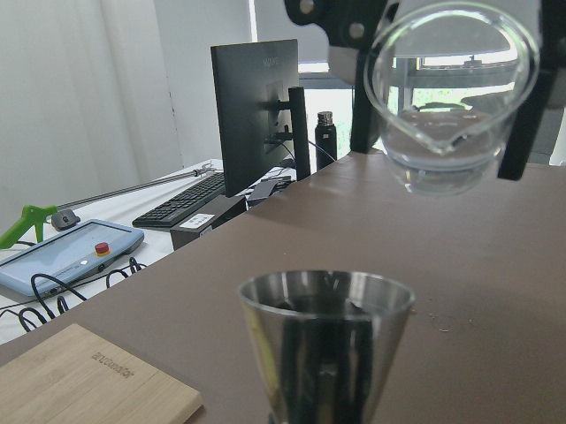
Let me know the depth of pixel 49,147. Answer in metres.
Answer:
2.43 m
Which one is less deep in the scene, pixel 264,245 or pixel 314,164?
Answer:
pixel 264,245
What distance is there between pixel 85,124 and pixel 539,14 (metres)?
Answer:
2.84 m
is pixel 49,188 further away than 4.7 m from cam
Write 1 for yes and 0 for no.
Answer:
0
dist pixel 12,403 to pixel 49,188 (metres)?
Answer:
2.34 m
